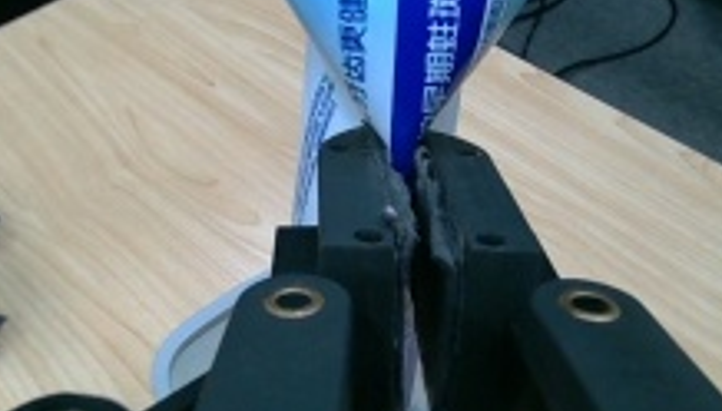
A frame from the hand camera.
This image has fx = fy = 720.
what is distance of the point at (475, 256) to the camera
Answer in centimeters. Approximately 7.6 centimeters
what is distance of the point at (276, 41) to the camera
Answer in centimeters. Approximately 52.5 centimeters
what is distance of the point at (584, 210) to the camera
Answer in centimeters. Approximately 43.3 centimeters
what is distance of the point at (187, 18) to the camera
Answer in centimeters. Approximately 54.3 centimeters
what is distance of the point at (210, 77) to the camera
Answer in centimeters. Approximately 49.9 centimeters
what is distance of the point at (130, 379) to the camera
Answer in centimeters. Approximately 36.0 centimeters
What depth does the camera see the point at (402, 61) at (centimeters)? Approximately 8.8 centimeters
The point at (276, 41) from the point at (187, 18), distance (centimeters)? Approximately 7.7 centimeters
